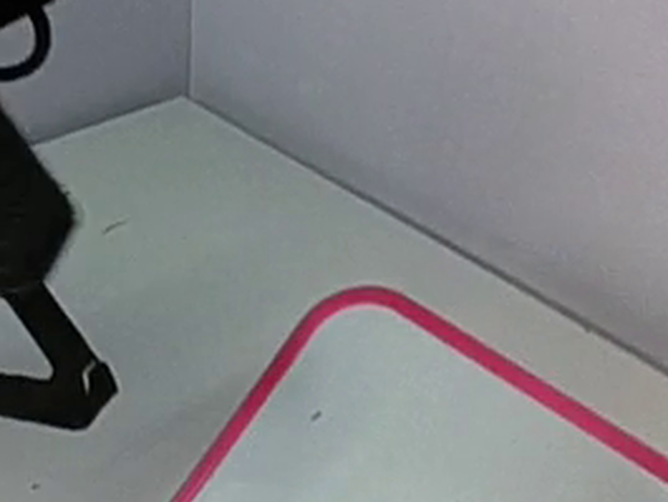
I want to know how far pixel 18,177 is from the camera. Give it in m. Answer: Close to 0.120 m.
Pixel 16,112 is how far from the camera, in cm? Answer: About 76.6 cm from the camera.
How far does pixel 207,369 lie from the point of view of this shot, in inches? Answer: Depth: 21.9 in.
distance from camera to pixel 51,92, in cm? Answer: Around 78.6 cm.
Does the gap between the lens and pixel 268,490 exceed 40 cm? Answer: no
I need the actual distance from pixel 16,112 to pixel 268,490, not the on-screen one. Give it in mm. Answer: About 606 mm, straight-line.
